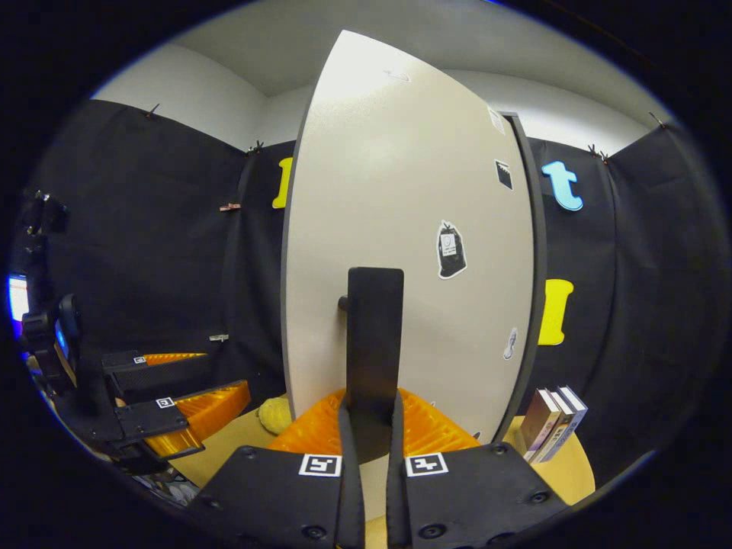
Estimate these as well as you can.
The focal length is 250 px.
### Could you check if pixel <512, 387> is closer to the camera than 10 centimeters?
no

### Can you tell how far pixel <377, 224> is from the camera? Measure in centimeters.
16.0 centimeters

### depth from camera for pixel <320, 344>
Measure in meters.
0.135 meters

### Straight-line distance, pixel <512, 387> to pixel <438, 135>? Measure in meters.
0.391 meters

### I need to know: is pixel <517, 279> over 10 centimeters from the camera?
yes

